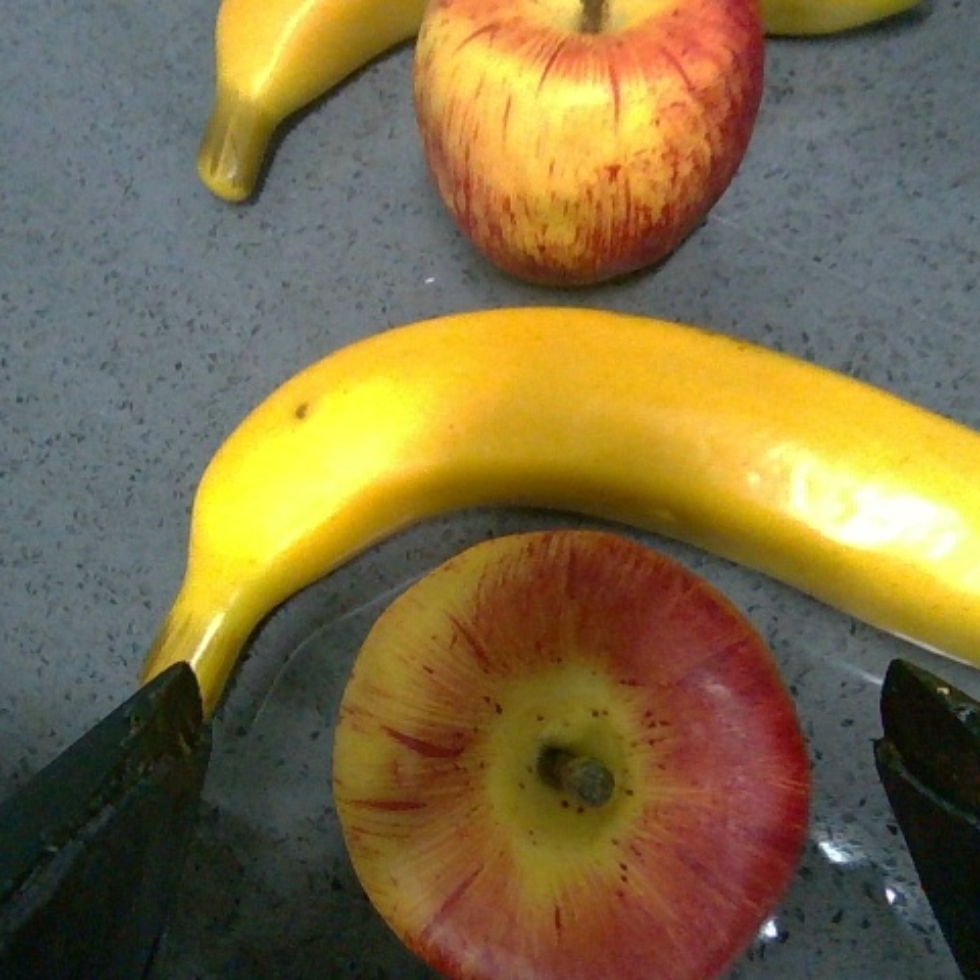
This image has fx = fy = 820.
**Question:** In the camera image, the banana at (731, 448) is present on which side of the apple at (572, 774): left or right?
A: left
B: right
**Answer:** B

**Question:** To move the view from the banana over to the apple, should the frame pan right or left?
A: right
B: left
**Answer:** B

